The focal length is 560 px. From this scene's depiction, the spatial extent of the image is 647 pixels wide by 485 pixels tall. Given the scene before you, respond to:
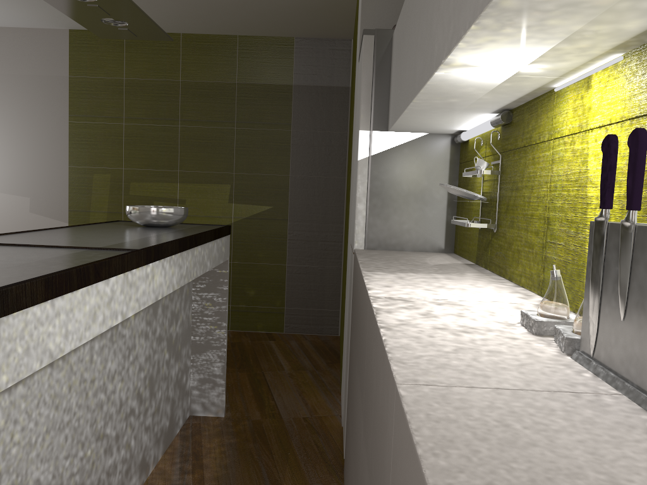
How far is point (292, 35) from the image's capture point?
506 cm

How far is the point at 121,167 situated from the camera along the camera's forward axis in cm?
525

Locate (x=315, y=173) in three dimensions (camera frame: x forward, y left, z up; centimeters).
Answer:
(521, 7, 64)

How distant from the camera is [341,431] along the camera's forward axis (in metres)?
3.17

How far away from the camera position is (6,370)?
3.48ft

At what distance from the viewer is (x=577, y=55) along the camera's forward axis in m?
1.13

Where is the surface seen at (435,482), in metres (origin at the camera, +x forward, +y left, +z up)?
(0.49, -0.10, -0.21)

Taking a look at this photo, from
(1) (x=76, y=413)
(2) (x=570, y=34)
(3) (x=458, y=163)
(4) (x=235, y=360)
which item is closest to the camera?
(2) (x=570, y=34)

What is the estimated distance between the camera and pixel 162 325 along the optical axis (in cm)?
270

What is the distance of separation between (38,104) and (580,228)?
5.27 metres

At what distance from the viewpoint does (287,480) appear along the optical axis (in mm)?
2603

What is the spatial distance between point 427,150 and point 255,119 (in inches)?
115

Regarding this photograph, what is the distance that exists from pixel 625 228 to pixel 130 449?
2172 millimetres

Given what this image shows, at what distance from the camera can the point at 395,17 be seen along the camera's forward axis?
3041mm

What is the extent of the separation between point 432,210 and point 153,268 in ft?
4.28

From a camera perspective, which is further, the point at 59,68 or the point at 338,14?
the point at 59,68

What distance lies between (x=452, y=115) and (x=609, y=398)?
4.69 ft

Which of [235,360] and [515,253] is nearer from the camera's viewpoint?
[515,253]

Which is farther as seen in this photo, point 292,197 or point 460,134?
point 292,197

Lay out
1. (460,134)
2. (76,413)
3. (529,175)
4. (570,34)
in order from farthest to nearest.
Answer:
1. (460,134)
2. (76,413)
3. (529,175)
4. (570,34)

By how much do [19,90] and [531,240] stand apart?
5180mm

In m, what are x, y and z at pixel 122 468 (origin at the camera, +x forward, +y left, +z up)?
(2.25, 0.81, -0.91)

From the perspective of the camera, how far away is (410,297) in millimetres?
1391
